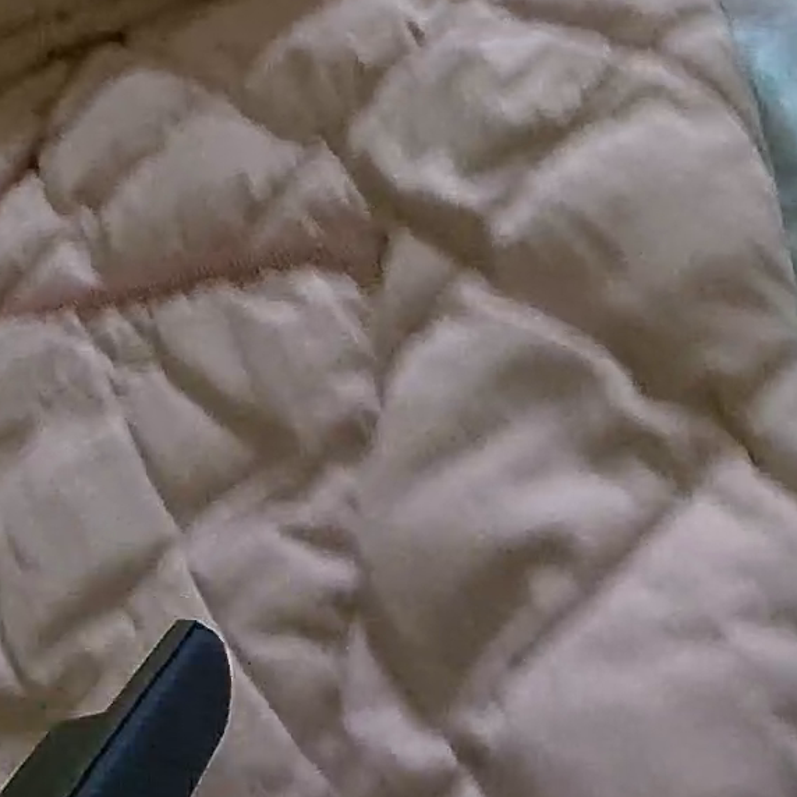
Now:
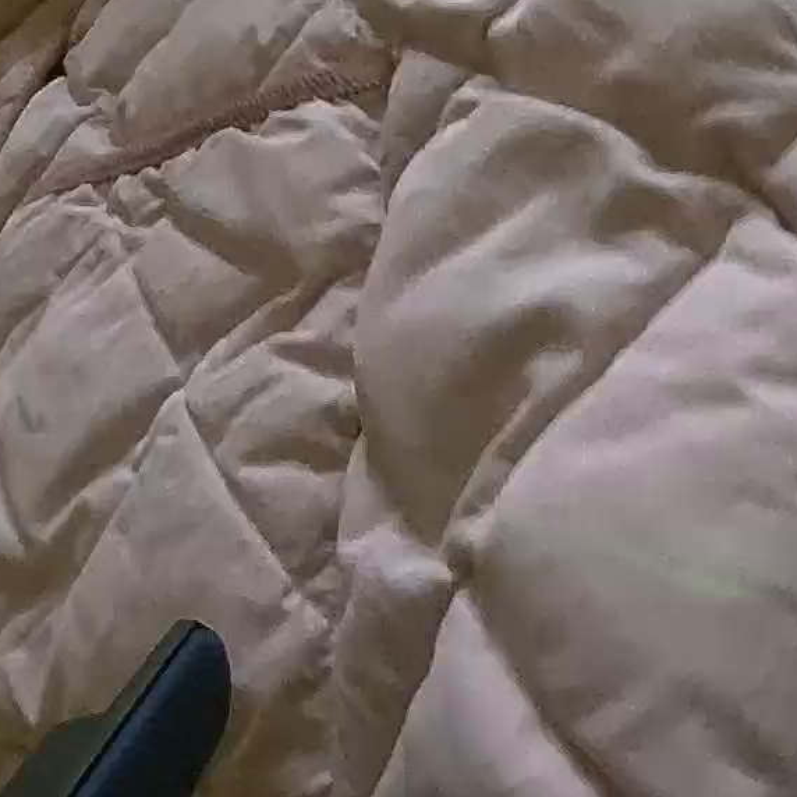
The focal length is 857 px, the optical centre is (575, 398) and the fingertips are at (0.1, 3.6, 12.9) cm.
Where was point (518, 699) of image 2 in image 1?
out of view
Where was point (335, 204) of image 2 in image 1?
[332, 387]
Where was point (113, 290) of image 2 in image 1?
[106, 437]
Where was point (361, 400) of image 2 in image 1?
[366, 589]
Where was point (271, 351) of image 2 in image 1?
[272, 528]
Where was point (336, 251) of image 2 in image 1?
[334, 434]
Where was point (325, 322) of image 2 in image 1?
[324, 502]
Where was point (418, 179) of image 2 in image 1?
[421, 382]
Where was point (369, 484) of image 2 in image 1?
[372, 663]
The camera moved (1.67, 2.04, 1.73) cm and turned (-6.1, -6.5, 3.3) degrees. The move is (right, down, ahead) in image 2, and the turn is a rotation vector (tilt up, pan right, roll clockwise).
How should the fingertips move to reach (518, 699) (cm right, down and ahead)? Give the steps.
Match in image 1: out of view, so can't triangulate
Depth ~ 9.8 cm
Right of the camera ~ -0.7 cm
Down from the camera ~ 3.6 cm
From the fingertips = (right, down, depth) - fingertips = (-0.7, 3.6, 9.8) - (0.1, 3.6, 12.9) = (-0.8, 0.0, -3.1) cm
Is that point where the fingertips would close? maybe
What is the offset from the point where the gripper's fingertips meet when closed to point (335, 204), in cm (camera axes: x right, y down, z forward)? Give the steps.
Match in image 1: (332, 387)
Lens distortion: too large to triangulate
Depth ~ 16.9 cm
Right of the camera ~ -5.0 cm
Down from the camera ~ -4.0 cm
From the fingertips = (right, down, depth) - fingertips = (-5.0, -4.0, 16.9) - (0.1, 3.6, 12.9) = (-5.1, -7.6, 4.0) cm
Is that point where the fingertips would close? no
